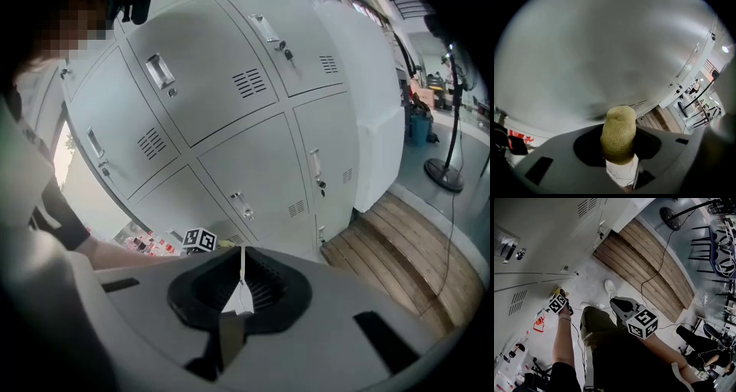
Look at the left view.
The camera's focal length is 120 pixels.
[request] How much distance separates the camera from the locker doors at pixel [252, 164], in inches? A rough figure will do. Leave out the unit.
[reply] 13
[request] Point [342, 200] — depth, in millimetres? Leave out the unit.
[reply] 505
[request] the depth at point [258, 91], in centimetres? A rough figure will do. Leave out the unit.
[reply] 24
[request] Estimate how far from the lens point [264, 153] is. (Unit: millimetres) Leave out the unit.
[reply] 317
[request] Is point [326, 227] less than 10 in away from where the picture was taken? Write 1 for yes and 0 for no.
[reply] 0
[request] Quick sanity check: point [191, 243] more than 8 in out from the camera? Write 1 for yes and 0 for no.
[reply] 1
